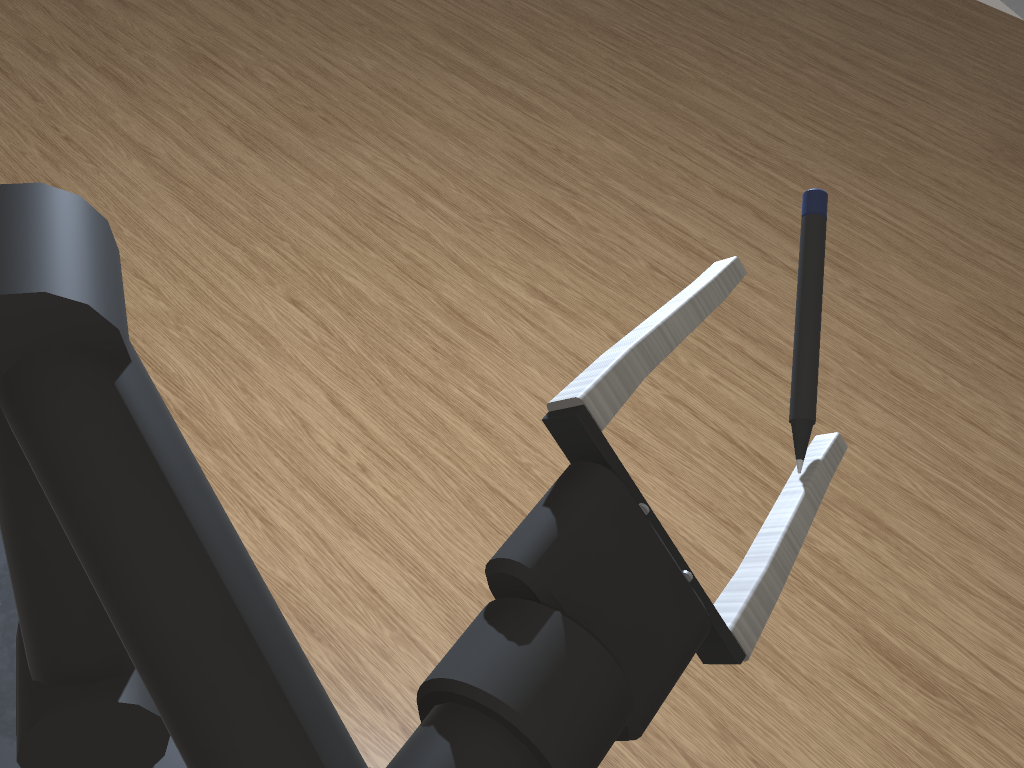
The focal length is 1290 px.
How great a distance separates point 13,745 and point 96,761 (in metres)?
0.199

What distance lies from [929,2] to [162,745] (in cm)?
444.5

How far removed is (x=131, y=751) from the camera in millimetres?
573

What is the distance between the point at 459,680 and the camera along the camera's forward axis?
16.89 inches

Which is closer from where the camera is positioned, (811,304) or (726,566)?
(811,304)

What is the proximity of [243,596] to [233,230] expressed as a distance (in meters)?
2.490

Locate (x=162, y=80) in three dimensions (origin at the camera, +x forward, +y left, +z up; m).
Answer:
(3.320, 0.897, 0.779)

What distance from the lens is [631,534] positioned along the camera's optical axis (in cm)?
48.2

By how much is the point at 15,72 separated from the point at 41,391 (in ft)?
10.292

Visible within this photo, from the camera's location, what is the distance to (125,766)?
22.76 inches

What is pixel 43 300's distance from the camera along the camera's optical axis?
41.8cm

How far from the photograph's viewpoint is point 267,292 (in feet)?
8.699

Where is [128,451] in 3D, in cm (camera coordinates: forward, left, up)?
(42.1, 12.5, -2.2)

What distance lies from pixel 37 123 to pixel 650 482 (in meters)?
1.752

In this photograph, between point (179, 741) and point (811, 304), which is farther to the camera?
point (811, 304)

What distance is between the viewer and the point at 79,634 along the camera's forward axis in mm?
533

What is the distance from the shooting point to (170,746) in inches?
29.51

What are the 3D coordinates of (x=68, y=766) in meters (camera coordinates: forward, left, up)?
(0.567, 0.194, -0.168)

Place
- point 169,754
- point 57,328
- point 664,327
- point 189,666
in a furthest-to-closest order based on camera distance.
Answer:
1. point 169,754
2. point 664,327
3. point 57,328
4. point 189,666

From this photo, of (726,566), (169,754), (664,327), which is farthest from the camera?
(726,566)

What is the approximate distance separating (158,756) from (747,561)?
0.906ft

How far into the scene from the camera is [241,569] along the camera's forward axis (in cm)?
42.0
